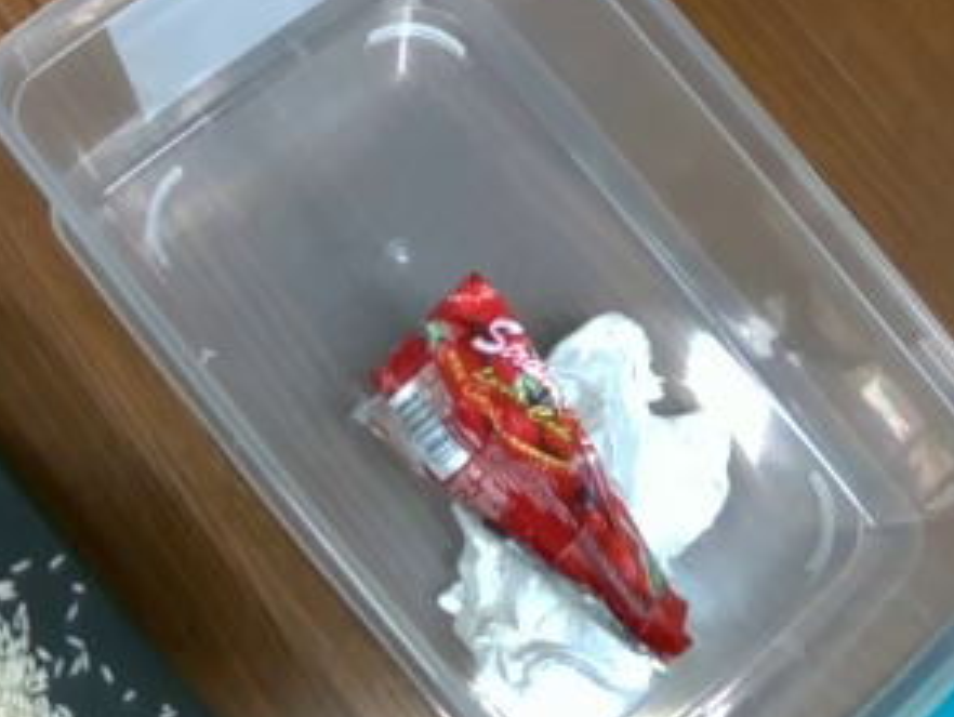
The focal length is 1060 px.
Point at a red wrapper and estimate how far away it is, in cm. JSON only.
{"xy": [475, 416], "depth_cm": 33.7}
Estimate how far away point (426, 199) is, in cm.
41.4
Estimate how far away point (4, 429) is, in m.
0.380
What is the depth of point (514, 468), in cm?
33.6
